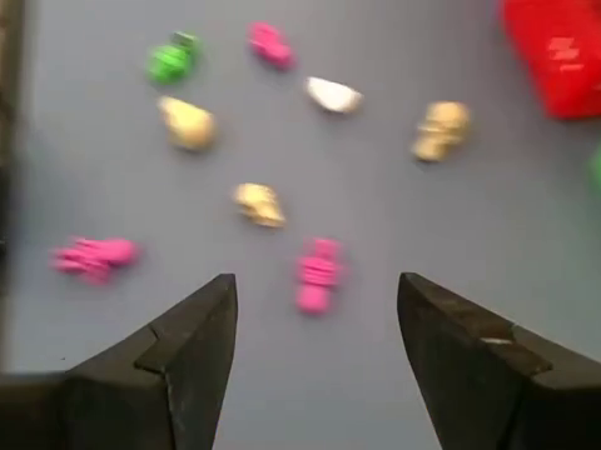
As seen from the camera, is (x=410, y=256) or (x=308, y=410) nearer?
(x=308, y=410)

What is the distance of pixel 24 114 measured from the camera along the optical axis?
9.13 inches

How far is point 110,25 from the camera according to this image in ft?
0.854

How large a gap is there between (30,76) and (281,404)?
24.2cm

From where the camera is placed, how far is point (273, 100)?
0.777 feet

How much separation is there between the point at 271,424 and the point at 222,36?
0.225 m

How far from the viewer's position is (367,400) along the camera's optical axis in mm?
175

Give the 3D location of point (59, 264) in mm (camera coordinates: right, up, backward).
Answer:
(-114, -19, -187)

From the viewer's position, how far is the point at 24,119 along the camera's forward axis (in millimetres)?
230

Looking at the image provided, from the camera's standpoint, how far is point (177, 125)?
0.681 feet

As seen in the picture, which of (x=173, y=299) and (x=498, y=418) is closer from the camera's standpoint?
(x=498, y=418)

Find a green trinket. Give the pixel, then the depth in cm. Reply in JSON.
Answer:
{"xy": [172, 59], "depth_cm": 23.5}

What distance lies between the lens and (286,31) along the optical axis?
259 mm

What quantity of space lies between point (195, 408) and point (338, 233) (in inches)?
5.64

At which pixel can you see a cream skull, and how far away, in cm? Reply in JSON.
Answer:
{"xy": [259, 204], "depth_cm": 19.7}

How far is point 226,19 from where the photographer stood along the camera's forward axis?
26.3 cm

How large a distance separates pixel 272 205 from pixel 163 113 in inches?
3.59

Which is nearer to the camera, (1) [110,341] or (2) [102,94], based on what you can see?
(1) [110,341]

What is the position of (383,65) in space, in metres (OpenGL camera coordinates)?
(0.050, 0.096, -0.248)
